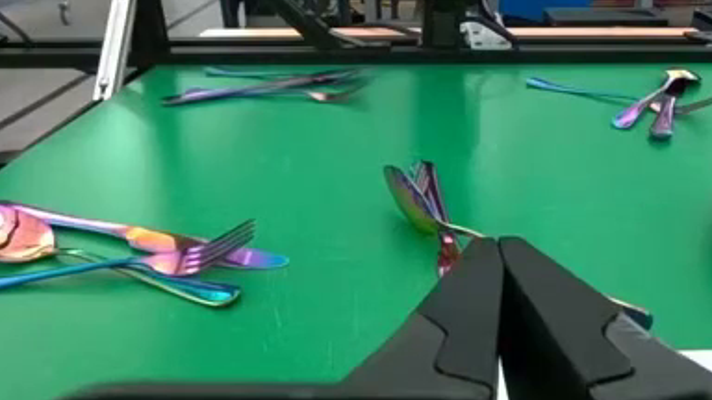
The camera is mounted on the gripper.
- A crop window starts centred on the image; to bring it closer to the utensil seen at column 151, row 241, should it slide left or right?
- left
- After turning the printed photo 360 degrees, which side of the spoon seen at column 2, row 234 is the utensil seen at column 151, row 241 on, left or right?
- right
- If air were blown at the spoon seen at column 2, row 234 from the photo's middle outward, which way would the spoon seen at column 2, row 234 be pushed, left or right?
- left
